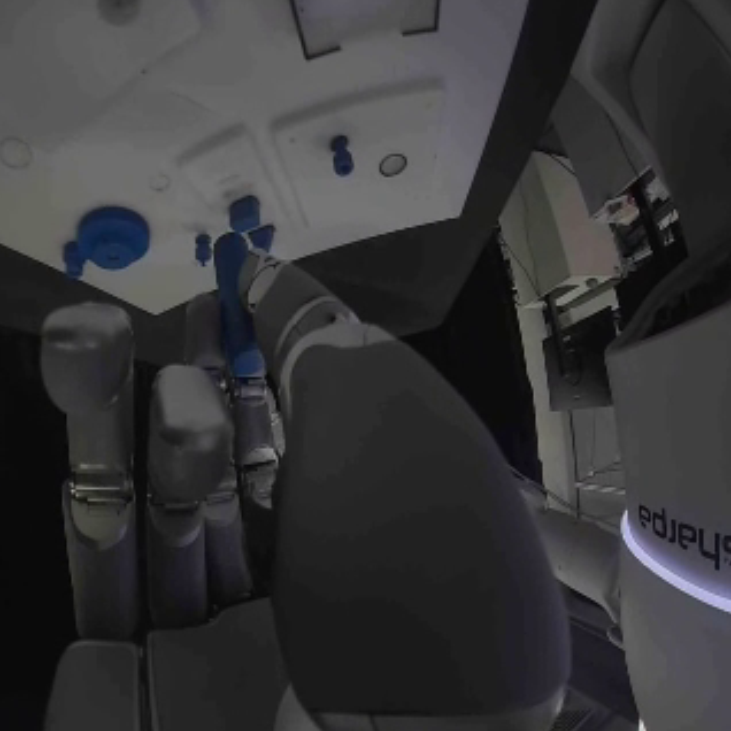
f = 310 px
Can you tell how far pixel x=276, y=185 is from the camera?
(a) 12.1cm
(b) 40.6cm
(c) 74.4cm
(d) 22.1cm
d
What depth does the camera see pixel x=336, y=212 at?
(a) 80.4cm
(b) 136.9cm
(c) 47.2cm
(d) 27.7cm
d
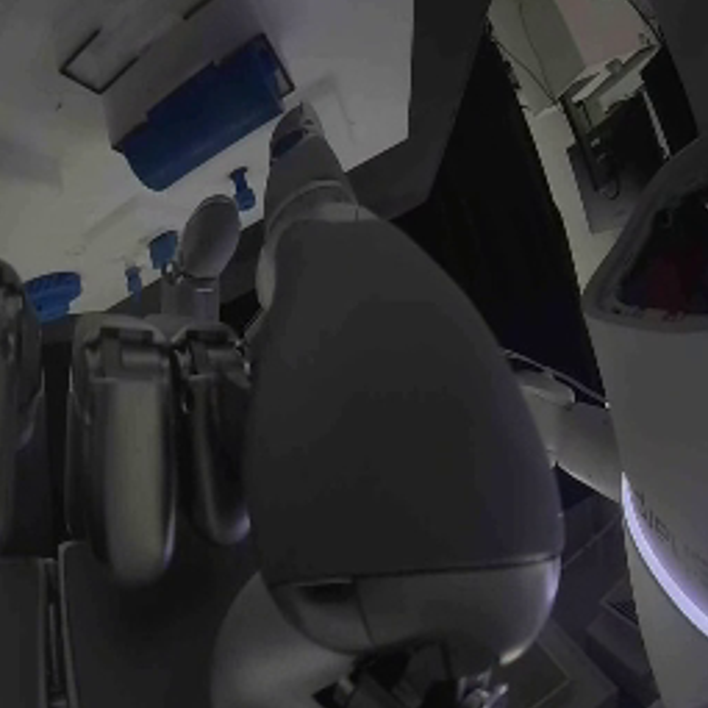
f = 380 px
Can you tell how far pixel x=520, y=281 is from the camera?
(a) 276.7cm
(b) 191.2cm
(c) 132.2cm
c
What depth does the camera see pixel x=487, y=76 at?
(a) 197.3cm
(b) 126.6cm
(c) 307.4cm
b
